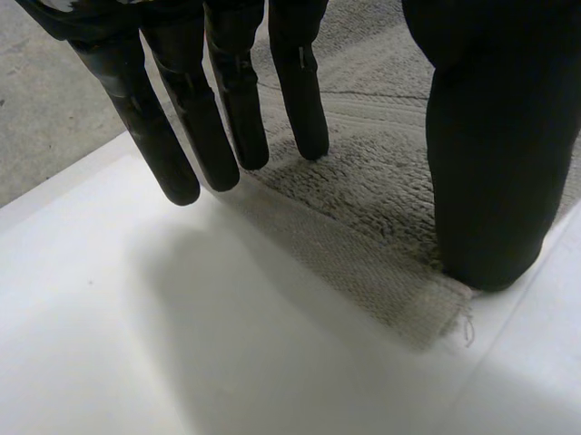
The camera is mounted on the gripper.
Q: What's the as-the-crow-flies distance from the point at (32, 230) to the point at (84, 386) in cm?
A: 22.5 centimetres.
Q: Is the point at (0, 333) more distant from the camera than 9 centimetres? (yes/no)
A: Yes.
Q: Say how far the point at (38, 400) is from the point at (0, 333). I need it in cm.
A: 7.5 centimetres.
